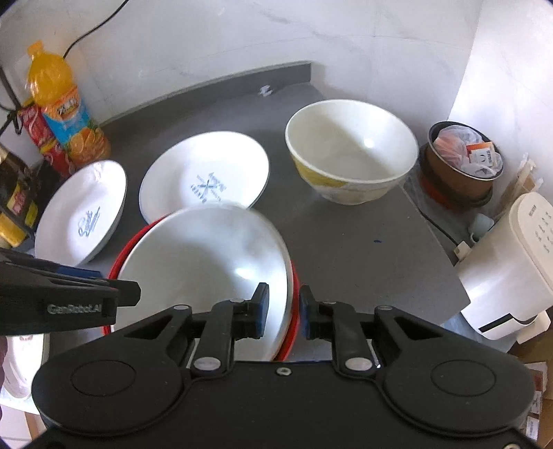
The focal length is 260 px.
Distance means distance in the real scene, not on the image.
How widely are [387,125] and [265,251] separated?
9.61 inches

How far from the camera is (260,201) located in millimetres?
324

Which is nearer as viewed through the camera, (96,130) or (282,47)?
(96,130)

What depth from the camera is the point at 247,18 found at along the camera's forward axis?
34.8 centimetres

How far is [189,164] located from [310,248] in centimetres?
21.7

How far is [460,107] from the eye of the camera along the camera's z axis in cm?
65.8

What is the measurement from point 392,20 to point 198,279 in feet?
2.097

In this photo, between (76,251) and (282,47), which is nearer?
(76,251)

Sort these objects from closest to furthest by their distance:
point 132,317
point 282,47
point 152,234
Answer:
1. point 132,317
2. point 152,234
3. point 282,47

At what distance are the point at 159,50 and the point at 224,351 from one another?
49.5 cm

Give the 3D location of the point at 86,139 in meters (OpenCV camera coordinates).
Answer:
(-0.353, -0.157, 0.337)

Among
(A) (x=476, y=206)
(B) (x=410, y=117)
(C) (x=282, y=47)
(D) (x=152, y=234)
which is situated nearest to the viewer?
(D) (x=152, y=234)

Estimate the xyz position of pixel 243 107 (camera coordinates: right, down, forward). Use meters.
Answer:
(-0.079, -0.228, 0.447)

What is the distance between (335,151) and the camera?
1.129 feet

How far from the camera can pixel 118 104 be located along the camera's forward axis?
15.30 inches

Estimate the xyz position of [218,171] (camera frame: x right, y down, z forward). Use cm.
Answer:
(-9.3, -7.8, 34.7)

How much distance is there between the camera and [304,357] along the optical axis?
0.729 feet

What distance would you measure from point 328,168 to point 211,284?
22.5 centimetres

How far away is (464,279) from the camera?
430mm

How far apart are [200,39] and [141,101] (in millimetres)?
168

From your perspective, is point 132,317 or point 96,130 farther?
point 96,130

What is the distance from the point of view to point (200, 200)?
322mm

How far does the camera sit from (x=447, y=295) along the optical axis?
24.2 cm
